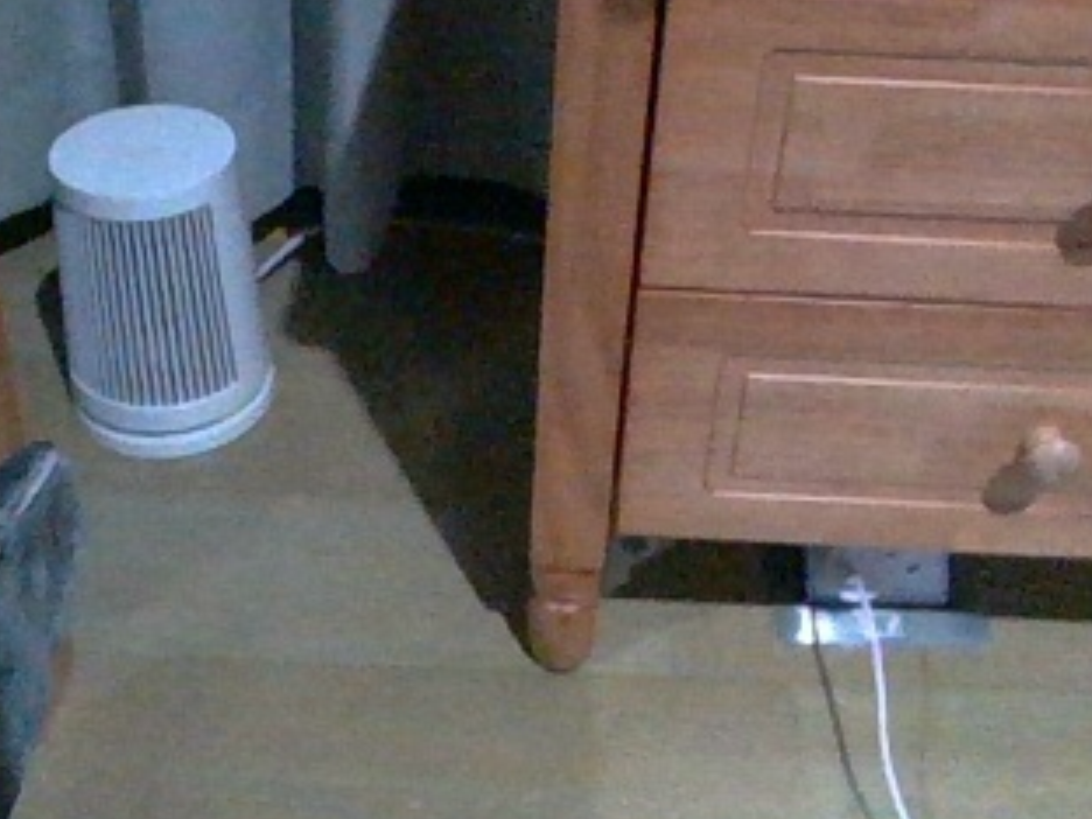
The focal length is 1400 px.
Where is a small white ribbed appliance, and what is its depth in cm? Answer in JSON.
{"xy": [162, 278], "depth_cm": 83.1}
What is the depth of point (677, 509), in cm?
63.6
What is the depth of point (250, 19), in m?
0.891
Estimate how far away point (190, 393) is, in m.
0.874
